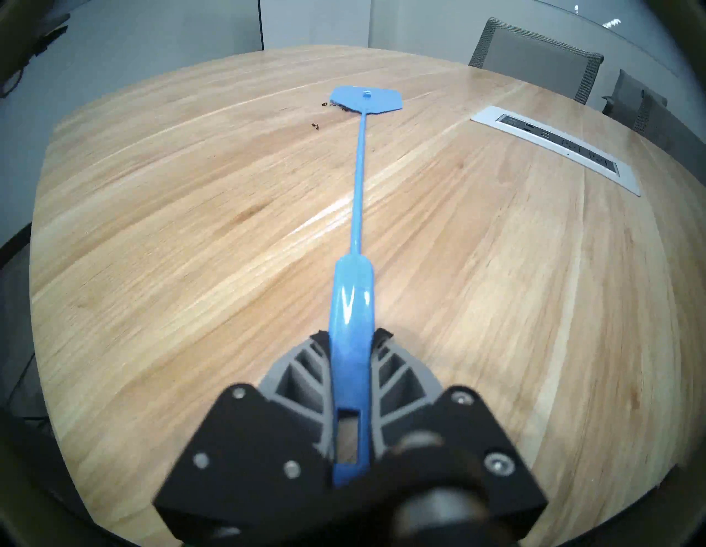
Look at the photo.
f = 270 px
how far the spot at [460, 165] from the spot at [154, 48]
A. 371.5 cm
B. 218.6 cm
B. 218.6 cm

Depth to the spot at [154, 48], please.
A. 134.8 cm
B. 40.6 cm
C. 22.3 cm
D. 74.0 cm
A. 134.8 cm

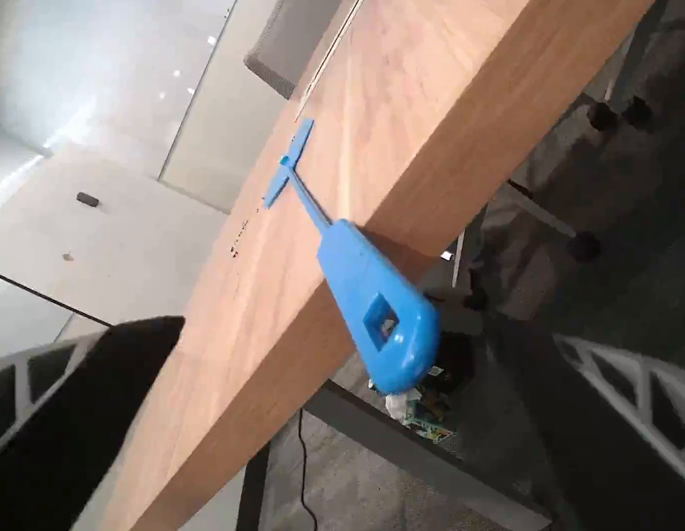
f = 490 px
how far the spot at [207, 373] from the spot at [537, 509]
A. 37.4 cm
B. 81.6 cm
C. 387.5 cm
D. 177.8 cm
B. 81.6 cm

Depth to the spot at [304, 487], please.
A. 209.4 cm
B. 67.1 cm
C. 118.5 cm
A. 209.4 cm

